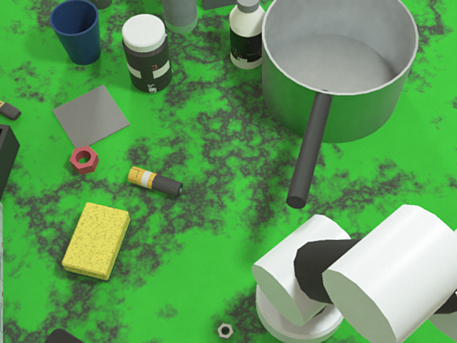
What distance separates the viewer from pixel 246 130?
940 mm

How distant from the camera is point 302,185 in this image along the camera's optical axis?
734mm

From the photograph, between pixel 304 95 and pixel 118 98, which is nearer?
pixel 304 95

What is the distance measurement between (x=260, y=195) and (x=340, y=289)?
349mm

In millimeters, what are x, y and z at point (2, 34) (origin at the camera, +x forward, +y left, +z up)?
(1034, 343, 207)

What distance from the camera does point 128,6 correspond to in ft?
3.472

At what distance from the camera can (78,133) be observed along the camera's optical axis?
939mm

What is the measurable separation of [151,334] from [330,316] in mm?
210

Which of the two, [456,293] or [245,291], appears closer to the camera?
[456,293]

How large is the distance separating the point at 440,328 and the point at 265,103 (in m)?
0.446

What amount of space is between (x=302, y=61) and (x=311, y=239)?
0.374 metres

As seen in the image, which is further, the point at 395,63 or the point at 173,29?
the point at 173,29

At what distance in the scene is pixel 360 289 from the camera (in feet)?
1.690

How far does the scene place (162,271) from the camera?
840mm

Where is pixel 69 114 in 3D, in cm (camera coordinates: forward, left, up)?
(95.6, 22.3, 8.0)

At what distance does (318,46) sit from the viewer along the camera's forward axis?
3.302ft

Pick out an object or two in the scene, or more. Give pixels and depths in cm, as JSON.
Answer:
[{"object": "pot", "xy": [335, 63], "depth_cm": 99.0}, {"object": "jar", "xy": [147, 53], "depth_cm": 89.8}]

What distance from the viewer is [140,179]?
0.884m
